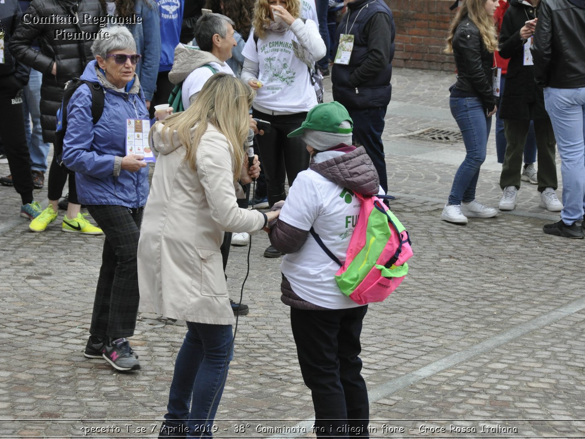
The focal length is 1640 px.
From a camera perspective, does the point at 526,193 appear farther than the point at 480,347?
Yes

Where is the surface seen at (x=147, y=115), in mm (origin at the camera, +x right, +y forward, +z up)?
(-881, 9972, 633)

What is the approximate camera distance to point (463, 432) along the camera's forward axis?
8356mm

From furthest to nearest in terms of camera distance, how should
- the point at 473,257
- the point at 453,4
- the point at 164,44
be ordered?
1. the point at 453,4
2. the point at 164,44
3. the point at 473,257

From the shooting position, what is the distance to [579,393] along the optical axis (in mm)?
9283

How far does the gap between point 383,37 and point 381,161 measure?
55.7 inches

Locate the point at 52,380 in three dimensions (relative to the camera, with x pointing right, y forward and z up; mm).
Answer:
(-1347, 9240, -904)

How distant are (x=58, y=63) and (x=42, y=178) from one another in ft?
12.0

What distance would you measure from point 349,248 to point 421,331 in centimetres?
377

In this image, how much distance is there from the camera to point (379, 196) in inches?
315

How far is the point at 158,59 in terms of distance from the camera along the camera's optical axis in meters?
16.0

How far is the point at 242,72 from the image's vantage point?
45.3ft

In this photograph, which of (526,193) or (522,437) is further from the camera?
(526,193)

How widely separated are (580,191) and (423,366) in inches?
216

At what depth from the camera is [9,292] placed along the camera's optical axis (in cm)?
1198

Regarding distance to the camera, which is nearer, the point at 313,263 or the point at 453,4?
the point at 313,263

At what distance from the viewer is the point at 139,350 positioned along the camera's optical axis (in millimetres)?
10183

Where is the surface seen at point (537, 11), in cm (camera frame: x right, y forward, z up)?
(239, 1605, 203)

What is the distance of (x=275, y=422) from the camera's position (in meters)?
8.42

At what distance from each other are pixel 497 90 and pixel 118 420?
8653 mm

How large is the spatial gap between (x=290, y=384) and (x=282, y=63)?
453 centimetres

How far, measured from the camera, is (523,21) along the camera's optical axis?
1618 centimetres

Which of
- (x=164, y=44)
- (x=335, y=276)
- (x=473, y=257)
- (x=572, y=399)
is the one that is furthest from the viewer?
(x=164, y=44)
